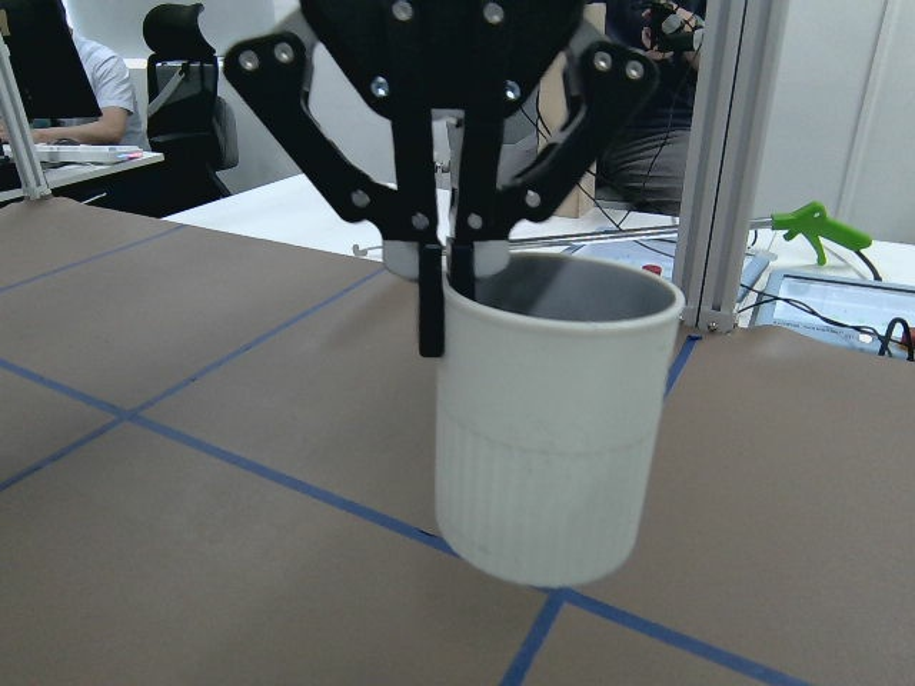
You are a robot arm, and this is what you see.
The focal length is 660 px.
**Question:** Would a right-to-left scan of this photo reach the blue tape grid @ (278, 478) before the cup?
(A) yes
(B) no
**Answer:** (B)

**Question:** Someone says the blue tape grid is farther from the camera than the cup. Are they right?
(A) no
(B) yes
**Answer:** (B)

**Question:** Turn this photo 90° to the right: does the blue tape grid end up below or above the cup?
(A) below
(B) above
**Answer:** (B)

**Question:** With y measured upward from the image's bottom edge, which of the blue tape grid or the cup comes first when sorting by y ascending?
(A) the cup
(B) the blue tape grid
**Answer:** (B)

